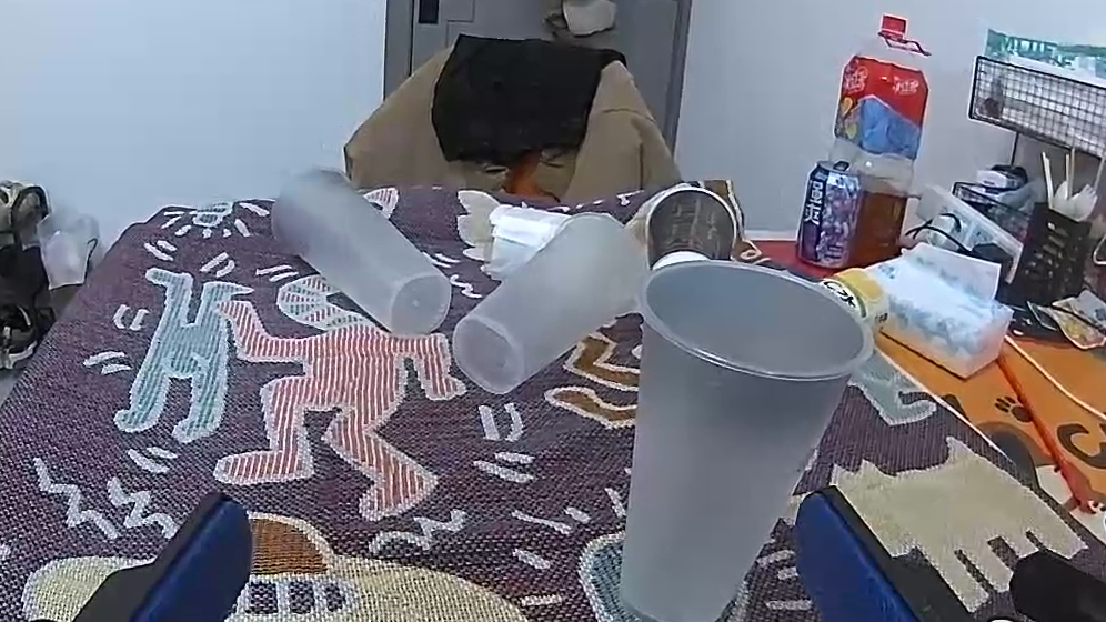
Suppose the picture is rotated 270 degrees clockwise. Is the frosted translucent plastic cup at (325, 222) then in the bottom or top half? bottom
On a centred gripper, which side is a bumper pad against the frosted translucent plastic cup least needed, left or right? right
